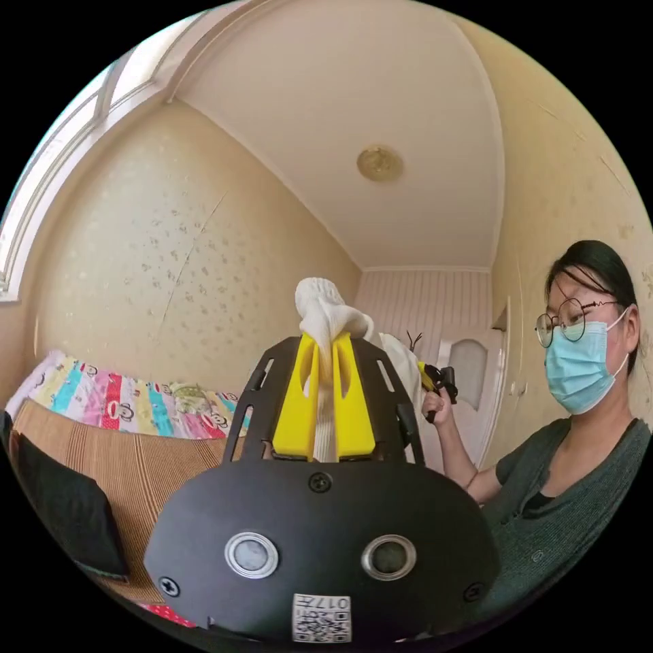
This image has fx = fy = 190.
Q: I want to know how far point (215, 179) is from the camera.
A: 1.22 meters
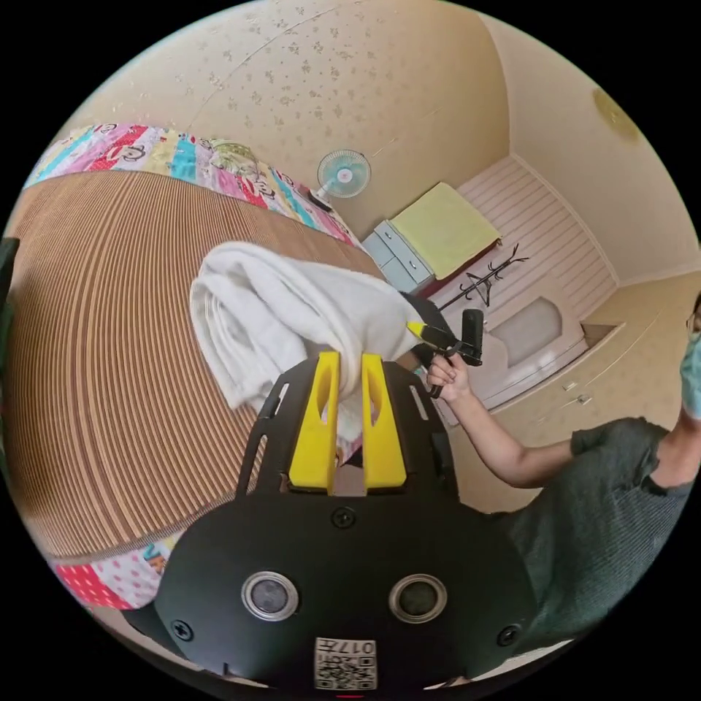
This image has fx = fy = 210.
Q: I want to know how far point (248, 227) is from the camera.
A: 0.46 meters
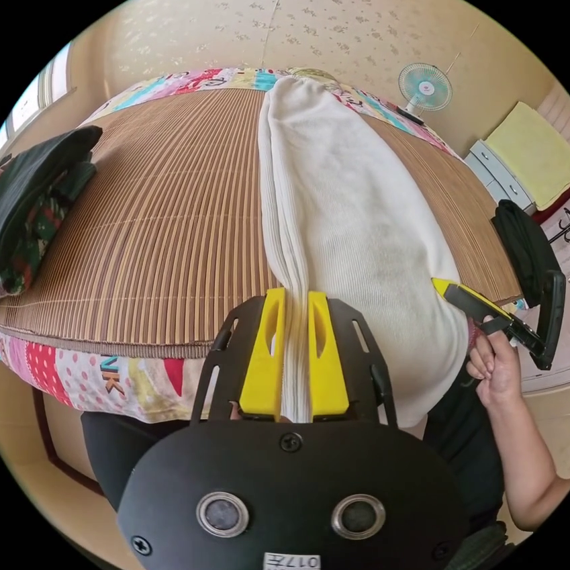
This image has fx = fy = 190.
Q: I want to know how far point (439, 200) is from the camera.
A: 0.33 meters
